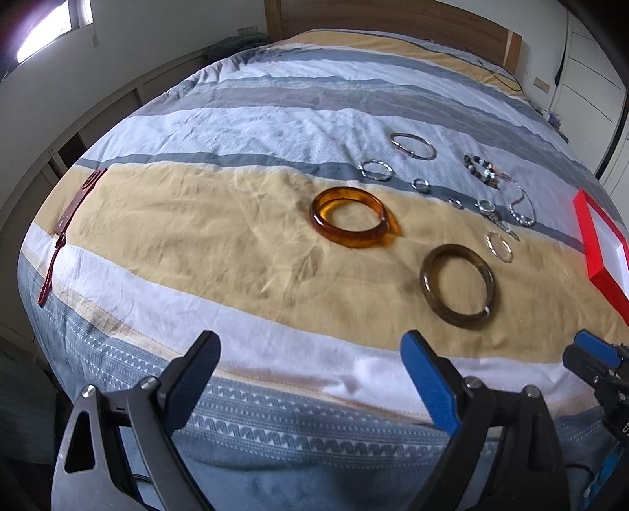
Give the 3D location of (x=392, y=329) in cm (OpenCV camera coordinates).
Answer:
(5.8, 4.7, 16.2)

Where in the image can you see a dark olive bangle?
(457, 291)

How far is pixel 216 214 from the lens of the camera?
229 millimetres

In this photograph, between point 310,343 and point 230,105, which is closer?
point 310,343

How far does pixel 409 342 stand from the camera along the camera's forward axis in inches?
3.99

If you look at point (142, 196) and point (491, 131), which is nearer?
point (142, 196)

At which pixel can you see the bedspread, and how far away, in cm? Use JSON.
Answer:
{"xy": [197, 219], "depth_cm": 22.7}

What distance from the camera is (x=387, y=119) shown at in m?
0.335

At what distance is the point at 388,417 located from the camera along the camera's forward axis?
124 mm

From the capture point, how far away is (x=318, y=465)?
9.8 centimetres

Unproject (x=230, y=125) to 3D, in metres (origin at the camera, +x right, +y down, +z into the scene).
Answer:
(-0.134, -0.232, 0.339)

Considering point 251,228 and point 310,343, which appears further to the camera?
point 251,228

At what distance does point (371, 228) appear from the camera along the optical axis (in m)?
0.212

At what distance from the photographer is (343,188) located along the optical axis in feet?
0.771

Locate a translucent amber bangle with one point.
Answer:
(352, 218)

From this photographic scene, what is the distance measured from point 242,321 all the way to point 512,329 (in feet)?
0.751

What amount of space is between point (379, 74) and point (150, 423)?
79.8 cm

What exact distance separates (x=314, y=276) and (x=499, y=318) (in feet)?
0.546

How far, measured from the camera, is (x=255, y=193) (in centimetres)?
24.2

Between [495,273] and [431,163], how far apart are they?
167 millimetres
